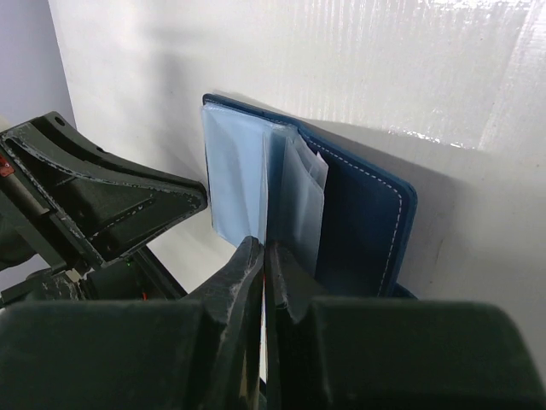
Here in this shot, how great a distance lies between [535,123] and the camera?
9.4 centimetres

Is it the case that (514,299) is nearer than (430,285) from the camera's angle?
Yes

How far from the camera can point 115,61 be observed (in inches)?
12.84

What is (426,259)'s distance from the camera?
0.430ft

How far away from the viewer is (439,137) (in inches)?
4.51

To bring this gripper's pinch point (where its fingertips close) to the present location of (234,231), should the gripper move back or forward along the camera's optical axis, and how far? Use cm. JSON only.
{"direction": "forward", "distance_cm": 7.4}

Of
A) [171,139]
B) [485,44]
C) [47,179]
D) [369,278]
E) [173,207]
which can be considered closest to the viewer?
[485,44]

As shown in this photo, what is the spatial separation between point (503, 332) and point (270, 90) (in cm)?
15.7

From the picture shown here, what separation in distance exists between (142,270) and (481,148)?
426 millimetres

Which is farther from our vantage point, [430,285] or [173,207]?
[173,207]

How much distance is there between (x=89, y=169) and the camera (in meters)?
0.21

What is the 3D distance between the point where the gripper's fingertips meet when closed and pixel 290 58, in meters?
0.09

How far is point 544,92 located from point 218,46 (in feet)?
0.52

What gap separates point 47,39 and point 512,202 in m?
0.66

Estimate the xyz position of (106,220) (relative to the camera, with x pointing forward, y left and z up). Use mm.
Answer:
(221, 109, -12)

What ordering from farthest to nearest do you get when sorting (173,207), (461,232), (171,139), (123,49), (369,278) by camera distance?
1. (123,49)
2. (171,139)
3. (173,207)
4. (369,278)
5. (461,232)

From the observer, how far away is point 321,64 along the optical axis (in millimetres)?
144

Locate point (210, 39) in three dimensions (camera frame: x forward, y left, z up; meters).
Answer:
(0.199, 0.036, 0.097)

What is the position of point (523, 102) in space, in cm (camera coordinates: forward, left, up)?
(9.4, -7.2, 2.9)

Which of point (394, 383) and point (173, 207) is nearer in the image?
point (394, 383)

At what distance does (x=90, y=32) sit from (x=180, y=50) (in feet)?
0.68

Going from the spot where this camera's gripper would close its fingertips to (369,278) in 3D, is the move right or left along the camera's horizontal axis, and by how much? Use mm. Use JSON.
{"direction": "right", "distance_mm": 47}

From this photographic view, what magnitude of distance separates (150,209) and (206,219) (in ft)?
0.17

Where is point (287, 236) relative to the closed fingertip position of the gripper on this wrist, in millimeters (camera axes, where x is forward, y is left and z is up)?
(18, -11, 2)

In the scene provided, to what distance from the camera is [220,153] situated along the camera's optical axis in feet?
0.69

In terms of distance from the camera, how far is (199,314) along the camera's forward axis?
0.111ft

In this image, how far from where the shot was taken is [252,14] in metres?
0.17
